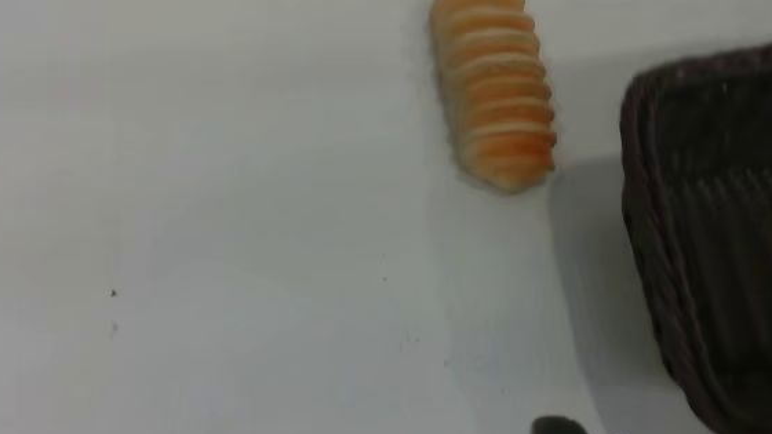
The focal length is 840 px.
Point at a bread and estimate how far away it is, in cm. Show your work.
Pixel: (496, 93)
Edge pixels: (441, 90), (545, 70)
Span in pixels = √((545 − 441)² + (90 − 70)²) = 106 px
True span ≈ 6.5 cm
Depth = focal length × true span / span in pixels = 840 × 6.5 / 106 = 51.5 cm
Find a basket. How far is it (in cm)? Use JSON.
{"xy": [732, 134], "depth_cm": 50.9}
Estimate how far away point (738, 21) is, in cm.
57.8
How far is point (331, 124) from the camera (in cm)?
52.5
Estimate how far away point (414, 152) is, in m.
0.524
